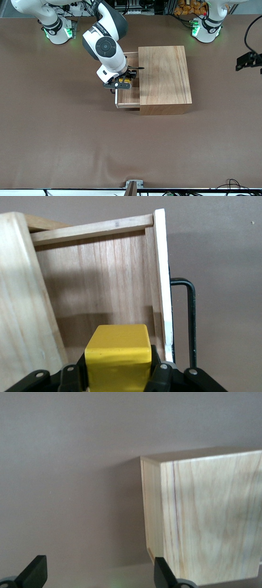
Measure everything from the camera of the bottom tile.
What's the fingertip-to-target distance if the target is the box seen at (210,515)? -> The fingertips are 36.4 cm from the box seen at (210,515).
